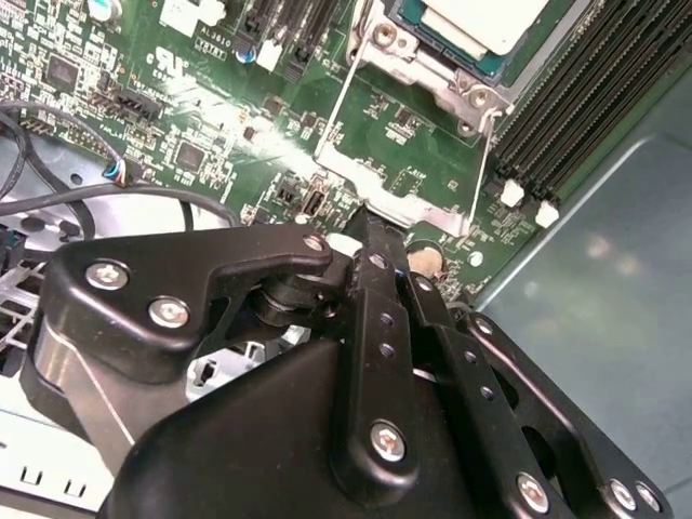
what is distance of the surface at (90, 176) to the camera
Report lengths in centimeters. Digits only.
21.3

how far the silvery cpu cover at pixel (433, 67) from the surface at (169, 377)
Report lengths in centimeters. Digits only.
15.0

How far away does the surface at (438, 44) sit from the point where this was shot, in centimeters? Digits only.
16.3

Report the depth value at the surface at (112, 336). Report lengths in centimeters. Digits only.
6.4

